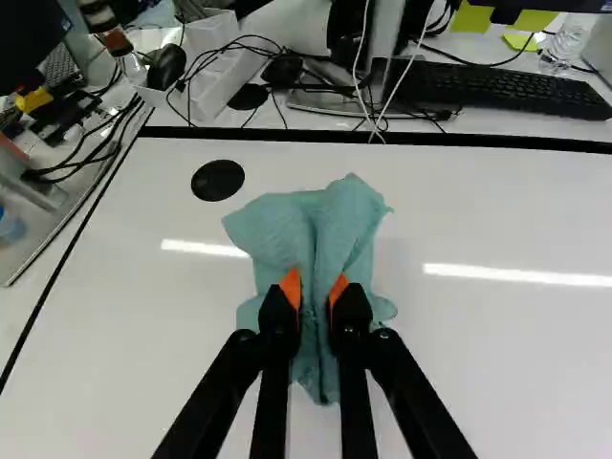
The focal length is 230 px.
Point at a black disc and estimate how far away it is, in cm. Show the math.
Location: (217, 181)
Edge pixels: (191, 180), (244, 180)
Span in the image = 244 - 191 = 53 px
Real span ≈ 8.9 cm
Depth = focal length × real span / span in the image = 230 × 8.9 / 53 = 38.6 cm
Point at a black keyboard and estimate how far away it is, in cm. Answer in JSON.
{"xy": [430, 81], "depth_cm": 43.2}
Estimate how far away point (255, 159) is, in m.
0.401
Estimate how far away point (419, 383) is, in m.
0.097
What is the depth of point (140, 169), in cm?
39.6
